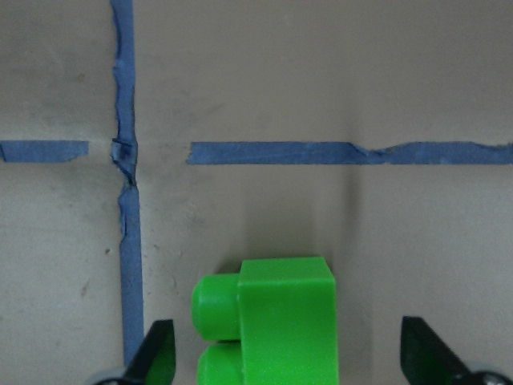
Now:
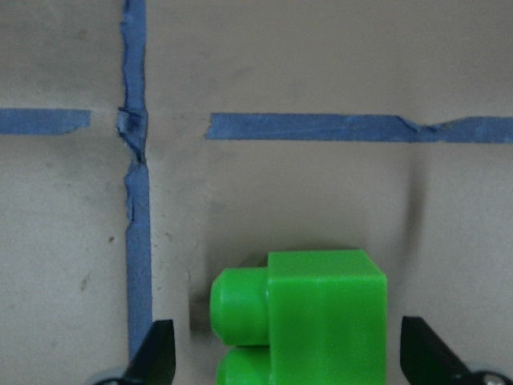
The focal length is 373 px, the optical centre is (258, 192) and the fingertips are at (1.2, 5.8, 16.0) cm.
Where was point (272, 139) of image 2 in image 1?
[243, 163]
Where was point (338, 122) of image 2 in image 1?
[299, 148]
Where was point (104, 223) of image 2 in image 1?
[101, 237]
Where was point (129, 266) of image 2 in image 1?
[123, 274]
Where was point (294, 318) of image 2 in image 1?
[260, 316]
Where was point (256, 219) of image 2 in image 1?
[230, 231]
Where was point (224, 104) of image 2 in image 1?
[202, 135]
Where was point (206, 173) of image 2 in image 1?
[188, 193]
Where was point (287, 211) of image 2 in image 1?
[256, 224]
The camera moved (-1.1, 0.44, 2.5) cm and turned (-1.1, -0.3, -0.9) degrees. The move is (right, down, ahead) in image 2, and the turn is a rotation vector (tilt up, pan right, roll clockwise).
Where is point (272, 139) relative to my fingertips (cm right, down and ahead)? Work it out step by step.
Same point in image 1: (243, 163)
Lens distortion: small
Without the rotation = (243, 163) rotated by (1.1, 0.3, 0.9) degrees = (245, 156)
Parallax in x = 245 − 272 = -27 px
Pixels from centre = 245 − 258 = -13 px
Depth = (focal length × move right − pixels from centre × move ahead) / parallax = (373 × (-1.1) − (-13) × 2.5) / (-27) = (-410.3 − (-32.5)) / (-27) = -377.8 / (-27) = 14.0 cm
Right of the camera = (x − centre x) × depth / focal length = (272 − 258) × 14.0 / 373 = 0.5 cm
Down from the camera = (y − centre y) × depth / focal length = (139 − 192) × 14.0 / 373 = -2.0 cm
From the fingertips = (right, down, depth) − fingertips = (0.5, -2.0, 14.0) − (1.2, 5.8, 16.0) = (-0.7, -7.8, -2.0) cm
Is that point where the fingertips would close? no
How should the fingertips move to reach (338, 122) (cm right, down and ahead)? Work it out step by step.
Same point in image 1: (299, 148)
Lens distortion: small
Without the rotation = (299, 148) rotated by (1.1, 0.3, 0.9) degrees = (302, 141)
Parallax in x = 302 − 338 = -36 px
Pixels from centre = 302 − 258 = 44 px
Depth = (focal length × move right − pixels from centre × move ahead) / parallax = (373 × (-1.1) − 44 × 2.5) / (-36) = (-410.3 − 110) / (-36) = -520.3 / (-36) = 14.5 cm
Right of the camera = (x − centre x) × depth / focal length = (338 − 258) × 14.5 / 373 = 3.1 cm
Down from the camera = (y − centre y) × depth / focal length = (122 − 192) × 14.5 / 373 = -2.7 cm
From the fingertips = (right, down, depth) − fingertips = (3.1, -2.7, 14.5) − (1.2, 5.8, 16.0) = (1.9, -8.5, -1.5) cm
Is that point where the fingertips would close? no
